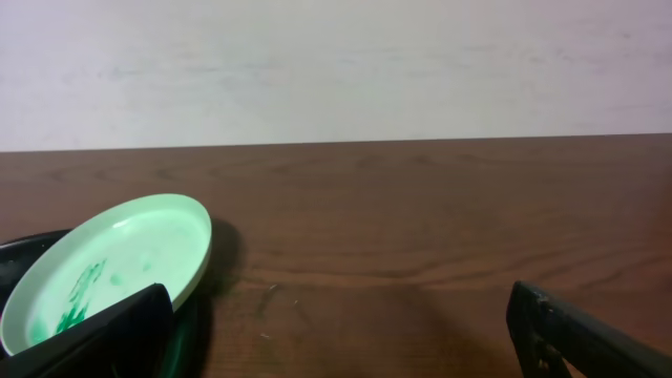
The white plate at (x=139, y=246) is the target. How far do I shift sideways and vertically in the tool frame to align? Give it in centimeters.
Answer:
Left 20.3 centimeters / down 13.1 centimeters.
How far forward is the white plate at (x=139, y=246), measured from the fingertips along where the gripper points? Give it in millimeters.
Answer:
Around 222 millimeters.
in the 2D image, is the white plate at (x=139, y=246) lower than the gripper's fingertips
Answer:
No.
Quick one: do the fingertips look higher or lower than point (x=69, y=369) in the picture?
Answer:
Higher.
